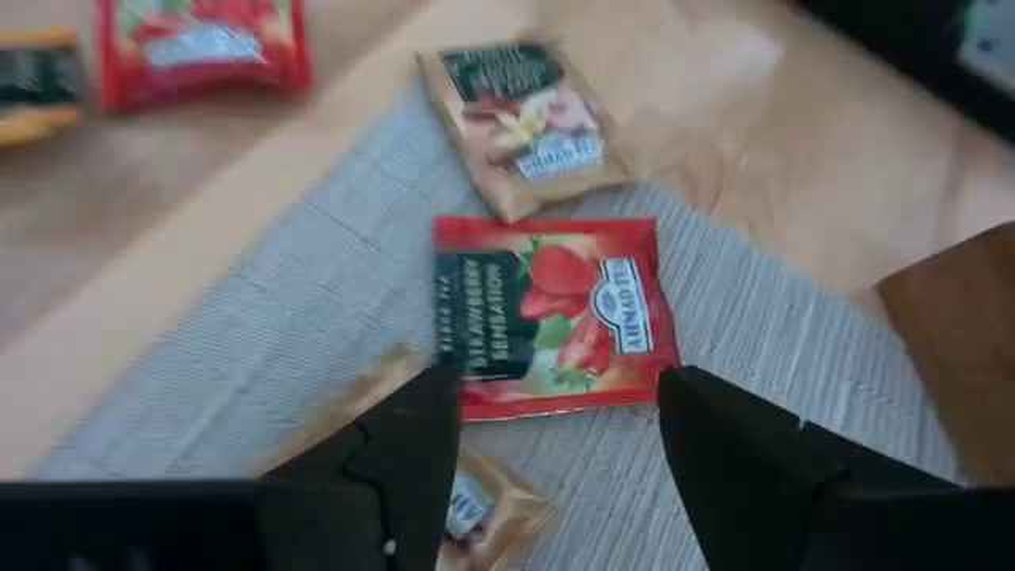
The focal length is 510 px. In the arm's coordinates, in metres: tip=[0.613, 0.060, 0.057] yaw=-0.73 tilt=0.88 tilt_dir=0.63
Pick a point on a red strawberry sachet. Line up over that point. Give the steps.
Red strawberry sachet: at (552, 314)
Spot straight below the gripper: (513, 420)
Offset right in the picture: about 0.011 m
Offset up in the picture: about 0.031 m
Picture right, in the arm's axes = (cos(yaw), sin(yaw)) = (cos(-0.73), sin(-0.73)) = (0.745, -0.667)
Picture up, in the arm's axes = (-sin(yaw), cos(yaw)) = (0.667, 0.745)
Move = offset right * picture right + offset up * picture up = 0.011 * (0.745, -0.667) + 0.031 * (0.667, 0.745) = (0.029, 0.016) m
Goal = tip + move = (0.613, 0.060) + (0.029, 0.016) = (0.642, 0.076) m
Distance to move = sqrt(0.029^2 + 0.016^2) = 0.033 m
Lined up before moving (within 0.02 m)? 0.033 >= 0.02, so no
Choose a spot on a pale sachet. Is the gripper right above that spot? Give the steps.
Pale sachet: at (519, 102)
Spot straight below the gripper: (513, 420)
Offset right in the picture: about -0.001 m
Offset up in the picture: about 0.116 m
Picture right, in the arm's axes = (cos(yaw), sin(yaw)) = (cos(-0.73), sin(-0.73)) = (0.745, -0.667)
Picture up, in the arm's axes = (-sin(yaw), cos(yaw)) = (0.667, 0.745)
Move = offset right * picture right + offset up * picture up = -0.001 * (0.745, -0.667) + 0.116 * (0.667, 0.745) = (0.077, 0.087) m
Goal = tip + move = (0.613, 0.060) + (0.077, 0.087) = (0.690, 0.147) m
Distance to move = sqrt(0.077^2 + 0.087^2) = 0.116 m
Lined up (within 0.02 m)? 0.116 >= 0.02, so no
